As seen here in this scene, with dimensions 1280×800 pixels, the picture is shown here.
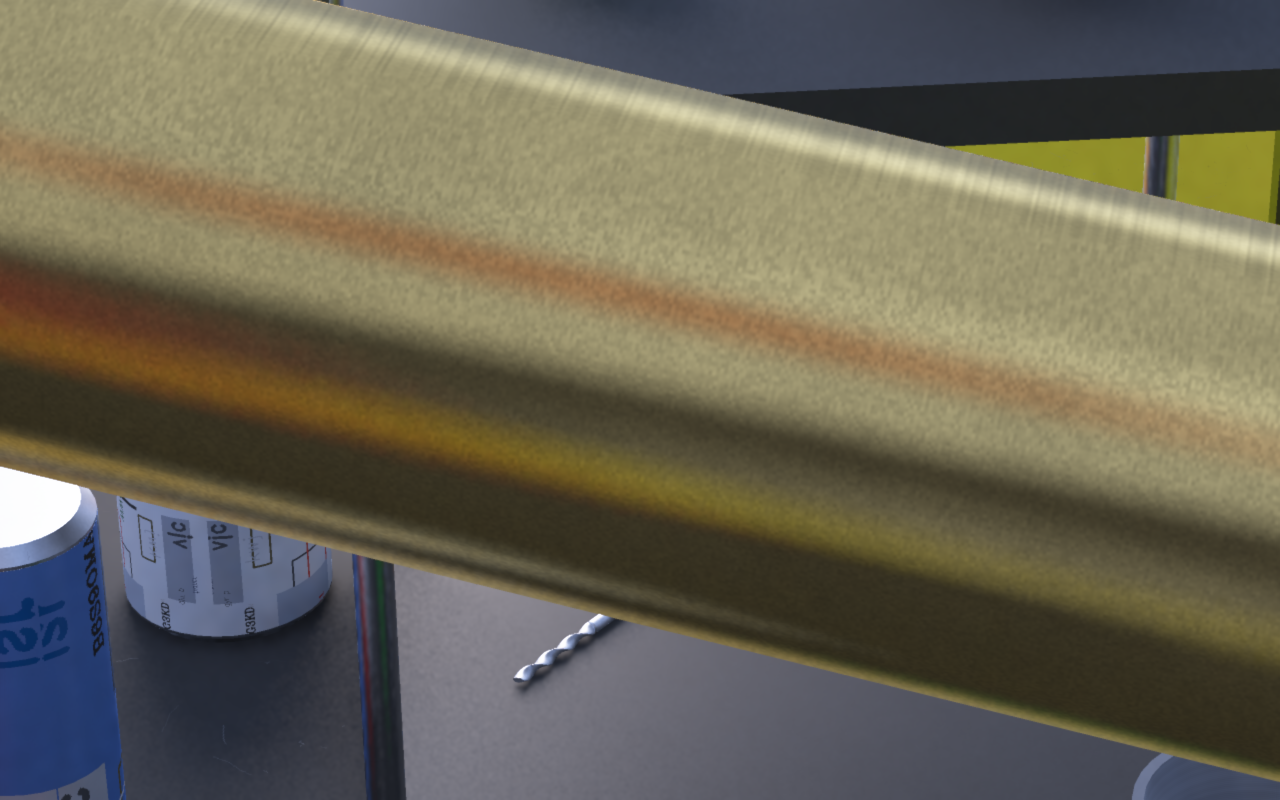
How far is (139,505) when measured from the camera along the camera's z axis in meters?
1.189

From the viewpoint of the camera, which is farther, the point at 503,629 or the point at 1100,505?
the point at 503,629

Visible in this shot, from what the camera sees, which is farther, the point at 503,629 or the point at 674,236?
the point at 503,629

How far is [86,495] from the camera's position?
103.3 centimetres

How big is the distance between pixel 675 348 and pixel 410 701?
71.0 centimetres

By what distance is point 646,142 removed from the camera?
1.512ft

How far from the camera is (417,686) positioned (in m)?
1.157

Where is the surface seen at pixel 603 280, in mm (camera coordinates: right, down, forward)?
(-4, -14, 452)

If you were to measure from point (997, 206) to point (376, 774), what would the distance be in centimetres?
57.5

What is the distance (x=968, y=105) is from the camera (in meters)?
0.932

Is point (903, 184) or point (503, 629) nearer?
point (903, 184)

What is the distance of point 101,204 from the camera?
18.00 inches

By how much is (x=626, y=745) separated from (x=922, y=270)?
687mm

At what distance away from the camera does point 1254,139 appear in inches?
136.47

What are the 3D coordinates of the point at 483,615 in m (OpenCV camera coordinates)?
(-0.048, 0.067, 1.190)

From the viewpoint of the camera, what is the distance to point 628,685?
3.793ft

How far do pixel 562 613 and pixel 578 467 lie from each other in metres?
0.738

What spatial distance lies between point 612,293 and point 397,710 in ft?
1.844

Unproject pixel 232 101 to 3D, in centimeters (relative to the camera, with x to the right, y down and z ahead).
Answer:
(-4.9, -3.6, 46.1)

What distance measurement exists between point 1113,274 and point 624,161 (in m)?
0.060

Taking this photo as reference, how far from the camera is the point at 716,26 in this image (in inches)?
37.74
